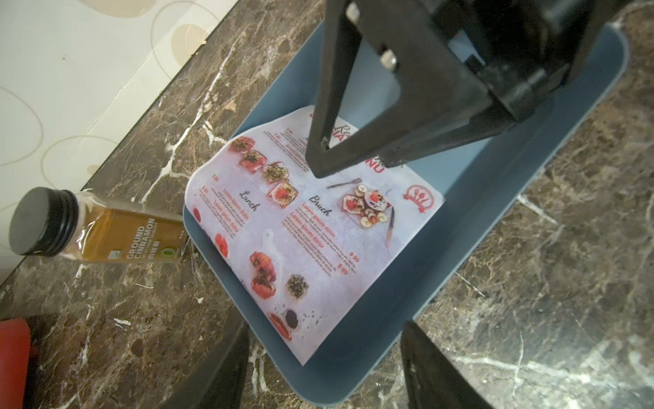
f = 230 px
The blue-grey tray at x=495, y=213 should sit in the middle of the final image. Adding canvas is not allowed, only trimming: which side, left or right? -> left
Suppose a grasp at the current spot misses the ground cinnamon bottle at x=99, y=230. Seen from the camera, which side of the empty grasp is the ground cinnamon bottle at x=99, y=230 on, left or right? -> left
